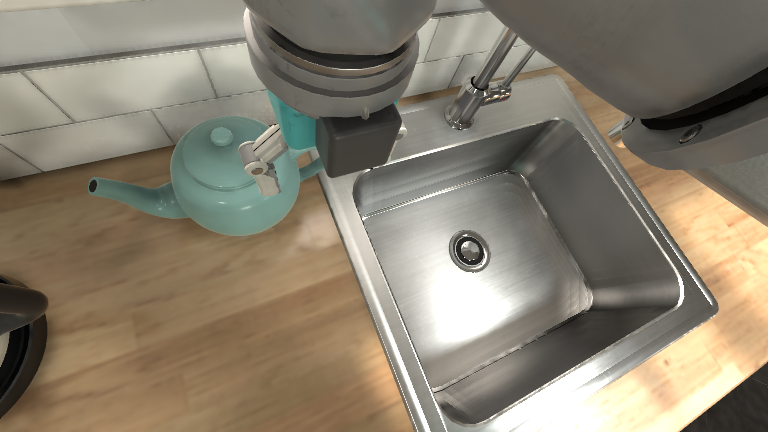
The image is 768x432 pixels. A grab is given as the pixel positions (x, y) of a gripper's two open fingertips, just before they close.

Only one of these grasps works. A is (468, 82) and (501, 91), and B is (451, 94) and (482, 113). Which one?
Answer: B

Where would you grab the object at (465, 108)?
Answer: [[450, 100], [489, 104]]

